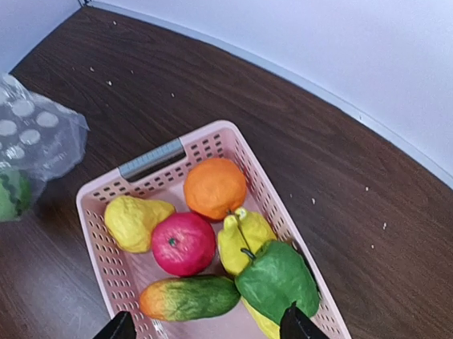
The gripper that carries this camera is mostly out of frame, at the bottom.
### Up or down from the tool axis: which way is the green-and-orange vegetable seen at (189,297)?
down

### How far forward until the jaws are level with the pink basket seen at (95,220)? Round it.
0.21 metres

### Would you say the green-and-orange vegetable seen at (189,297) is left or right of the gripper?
left

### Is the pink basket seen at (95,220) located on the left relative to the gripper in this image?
yep

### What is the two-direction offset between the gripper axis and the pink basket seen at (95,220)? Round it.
0.13 metres to the left, 0.09 metres down

